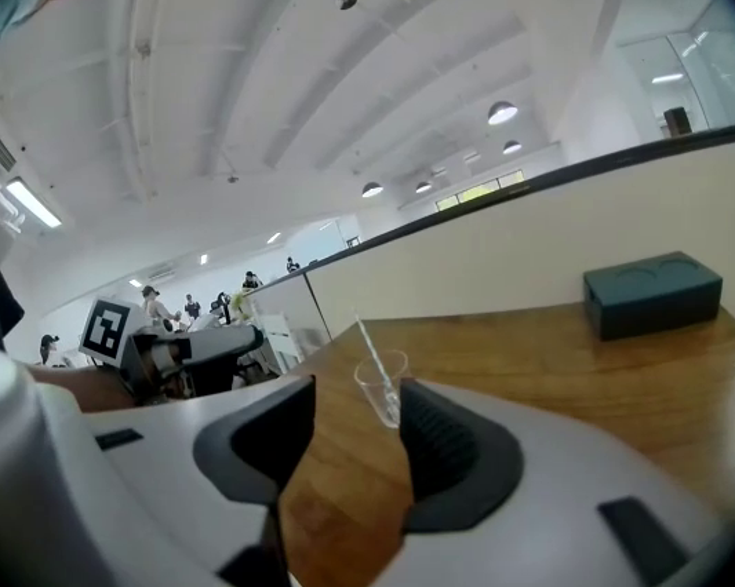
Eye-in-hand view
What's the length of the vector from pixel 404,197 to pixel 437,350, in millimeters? About 6556 mm.
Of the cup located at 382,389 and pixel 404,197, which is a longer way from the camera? Pixel 404,197, by depth.
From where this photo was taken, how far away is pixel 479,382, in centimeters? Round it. 32 cm.
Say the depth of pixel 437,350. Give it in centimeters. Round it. I'd say 46 cm.
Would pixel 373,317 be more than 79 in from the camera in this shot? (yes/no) No.
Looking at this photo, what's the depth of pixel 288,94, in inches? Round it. I'd say 90 in.
